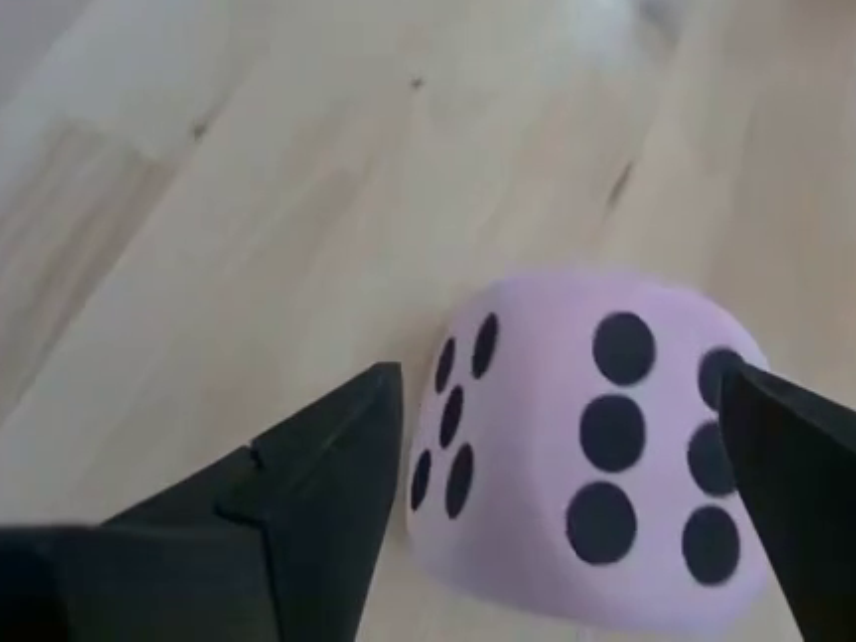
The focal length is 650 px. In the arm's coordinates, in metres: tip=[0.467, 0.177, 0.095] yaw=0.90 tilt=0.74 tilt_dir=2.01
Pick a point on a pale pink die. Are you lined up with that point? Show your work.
Pale pink die: pixel (600, 444)
Where the gripper would land if lowered straight down: (459, 419)
Gap right in the picture ≈ 0.023 m
Gap up in the picture ≈ -0.007 m
Picture right, in the arm's axes = (cos(yaw), sin(yaw)) = (cos(0.90), sin(0.90)) = (0.622, 0.783)
Picture up, in the arm's axes = (-sin(yaw), cos(yaw)) = (-0.783, 0.622)
Move = gap right · picture right + gap up · picture up = 0.023 · (0.622, 0.783) + (-0.007) · (-0.783, 0.622) = (0.020, 0.014) m
New position = tip + move = (0.467, 0.177) + (0.020, 0.014) = (0.487, 0.191) m
Distance to move = √(0.020² + 0.014²) = 0.024 m
Lined up (within 0.02 m)? 0.024 ≥ 0.02, so no
